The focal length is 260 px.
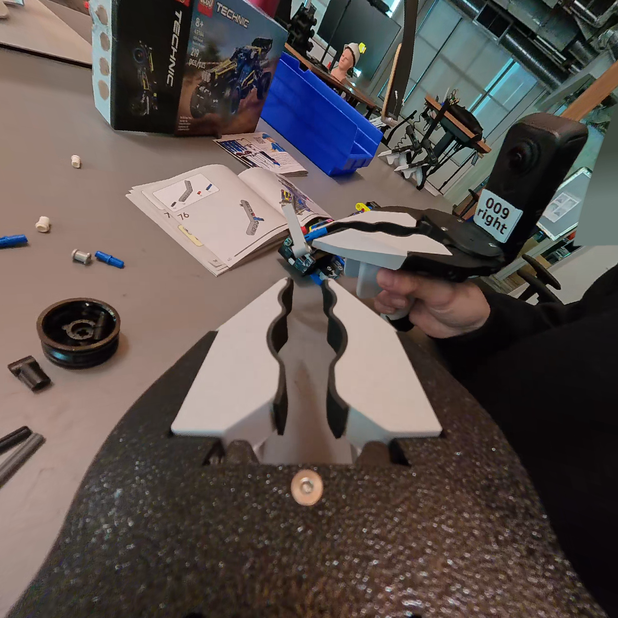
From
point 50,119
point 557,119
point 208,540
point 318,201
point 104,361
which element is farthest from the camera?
point 318,201

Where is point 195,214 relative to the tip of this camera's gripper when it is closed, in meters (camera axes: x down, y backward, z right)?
(-0.072, -0.085, -0.104)

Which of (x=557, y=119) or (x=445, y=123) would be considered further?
(x=445, y=123)

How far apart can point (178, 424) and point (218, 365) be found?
20 mm

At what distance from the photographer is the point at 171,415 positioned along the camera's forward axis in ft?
0.22

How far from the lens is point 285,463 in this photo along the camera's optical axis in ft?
0.51

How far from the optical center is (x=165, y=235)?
0.22 meters

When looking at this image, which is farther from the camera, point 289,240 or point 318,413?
point 289,240

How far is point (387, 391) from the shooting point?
0.07 meters

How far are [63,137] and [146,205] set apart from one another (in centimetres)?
9.3

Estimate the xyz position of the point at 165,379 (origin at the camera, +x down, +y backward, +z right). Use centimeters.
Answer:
(2.1, -7.6, -4.2)

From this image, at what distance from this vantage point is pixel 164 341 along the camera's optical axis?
163mm

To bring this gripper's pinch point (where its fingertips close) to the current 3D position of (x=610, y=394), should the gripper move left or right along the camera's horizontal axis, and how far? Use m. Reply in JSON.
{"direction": "right", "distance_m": 0.199}

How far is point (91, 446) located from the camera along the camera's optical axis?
11.7 centimetres

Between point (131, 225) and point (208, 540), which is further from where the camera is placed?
point (131, 225)

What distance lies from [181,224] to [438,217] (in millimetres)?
227

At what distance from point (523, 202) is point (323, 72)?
11.274ft

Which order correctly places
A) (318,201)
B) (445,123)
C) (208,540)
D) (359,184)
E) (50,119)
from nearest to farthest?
1. (208,540)
2. (50,119)
3. (318,201)
4. (359,184)
5. (445,123)

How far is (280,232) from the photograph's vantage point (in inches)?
10.65

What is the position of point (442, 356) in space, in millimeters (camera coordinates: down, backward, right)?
(61, -333, 171)

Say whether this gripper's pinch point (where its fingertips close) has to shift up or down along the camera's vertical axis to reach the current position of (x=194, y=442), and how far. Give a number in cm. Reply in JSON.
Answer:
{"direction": "down", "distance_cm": 4.6}

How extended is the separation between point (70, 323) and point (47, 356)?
1.8 cm

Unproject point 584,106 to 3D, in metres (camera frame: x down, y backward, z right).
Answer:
(-2.118, -2.710, 2.878)

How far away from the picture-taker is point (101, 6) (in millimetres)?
203

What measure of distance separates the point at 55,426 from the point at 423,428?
15.2cm

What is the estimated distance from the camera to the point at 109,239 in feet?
0.61

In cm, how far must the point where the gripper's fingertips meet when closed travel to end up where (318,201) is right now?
32.6
